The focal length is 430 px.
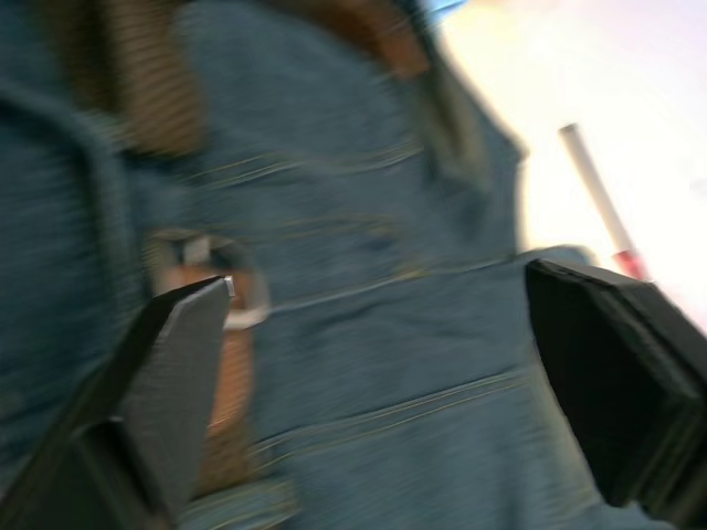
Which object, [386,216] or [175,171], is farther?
[386,216]

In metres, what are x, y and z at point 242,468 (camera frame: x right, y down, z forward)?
(-0.042, 0.078, 0.161)

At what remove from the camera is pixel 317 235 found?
0.755ft

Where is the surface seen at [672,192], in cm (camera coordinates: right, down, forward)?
(39.5, -8.6, 52.8)

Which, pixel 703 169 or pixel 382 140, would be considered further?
pixel 703 169

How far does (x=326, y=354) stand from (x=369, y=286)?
0.050m

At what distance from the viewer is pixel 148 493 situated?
63mm

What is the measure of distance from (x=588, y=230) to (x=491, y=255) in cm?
28.0

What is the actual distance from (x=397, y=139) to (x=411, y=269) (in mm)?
107

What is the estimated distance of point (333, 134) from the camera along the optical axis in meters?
0.276

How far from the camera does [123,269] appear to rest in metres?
0.155

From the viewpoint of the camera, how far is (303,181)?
0.241 metres

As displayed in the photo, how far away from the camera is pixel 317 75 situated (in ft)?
0.953

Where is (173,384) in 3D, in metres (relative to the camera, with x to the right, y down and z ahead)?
(-0.029, 0.020, 0.070)

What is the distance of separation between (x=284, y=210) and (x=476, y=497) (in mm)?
188

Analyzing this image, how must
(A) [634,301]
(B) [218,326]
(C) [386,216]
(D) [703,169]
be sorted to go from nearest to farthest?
(A) [634,301] < (B) [218,326] < (C) [386,216] < (D) [703,169]

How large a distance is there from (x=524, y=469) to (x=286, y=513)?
171 millimetres

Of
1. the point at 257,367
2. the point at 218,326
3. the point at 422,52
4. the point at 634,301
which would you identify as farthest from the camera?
the point at 422,52

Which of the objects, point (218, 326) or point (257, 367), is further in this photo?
point (257, 367)

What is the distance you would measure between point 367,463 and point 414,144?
8.93 inches

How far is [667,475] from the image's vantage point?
61 millimetres

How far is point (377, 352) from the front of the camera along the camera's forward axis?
22.6 cm

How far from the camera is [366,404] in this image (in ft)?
0.693
